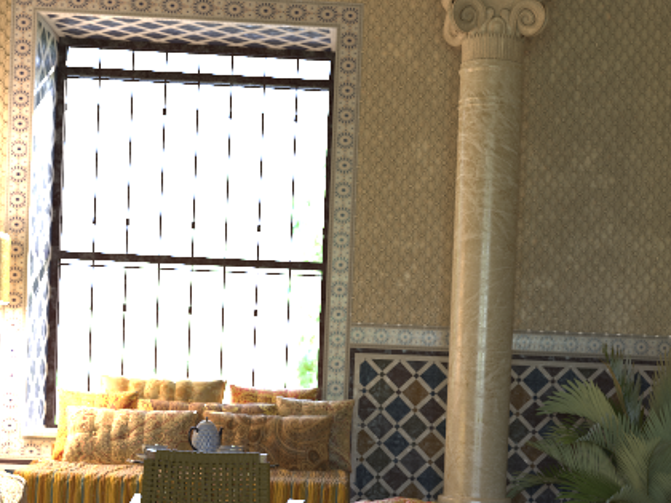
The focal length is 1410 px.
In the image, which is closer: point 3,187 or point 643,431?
point 643,431

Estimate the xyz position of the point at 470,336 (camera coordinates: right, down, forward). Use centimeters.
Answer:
(121, 76, 1263)

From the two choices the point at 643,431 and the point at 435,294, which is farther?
the point at 435,294

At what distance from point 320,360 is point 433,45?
10.9 ft

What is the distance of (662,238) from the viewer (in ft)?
44.5

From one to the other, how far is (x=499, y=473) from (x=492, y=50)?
379 centimetres

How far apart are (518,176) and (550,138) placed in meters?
0.97

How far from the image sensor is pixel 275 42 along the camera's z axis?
47.7ft

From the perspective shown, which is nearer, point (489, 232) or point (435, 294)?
point (489, 232)

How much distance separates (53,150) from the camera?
1468 centimetres

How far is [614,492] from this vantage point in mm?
11530

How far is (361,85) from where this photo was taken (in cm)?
1378

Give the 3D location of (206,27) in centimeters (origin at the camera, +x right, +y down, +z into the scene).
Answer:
(-122, -213, 1413)

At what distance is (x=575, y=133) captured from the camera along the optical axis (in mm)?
13698

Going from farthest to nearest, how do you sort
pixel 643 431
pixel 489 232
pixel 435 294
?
pixel 435 294
pixel 489 232
pixel 643 431

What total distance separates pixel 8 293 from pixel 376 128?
3736mm

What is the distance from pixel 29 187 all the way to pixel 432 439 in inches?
176

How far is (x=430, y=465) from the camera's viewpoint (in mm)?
13417

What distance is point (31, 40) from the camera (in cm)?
1388

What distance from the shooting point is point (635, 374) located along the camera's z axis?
1346 centimetres

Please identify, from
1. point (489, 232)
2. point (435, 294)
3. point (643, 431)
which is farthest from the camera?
point (435, 294)

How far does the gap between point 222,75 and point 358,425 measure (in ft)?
12.8

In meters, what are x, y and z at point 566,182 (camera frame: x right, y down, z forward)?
(2.22, -0.66, 13.66)
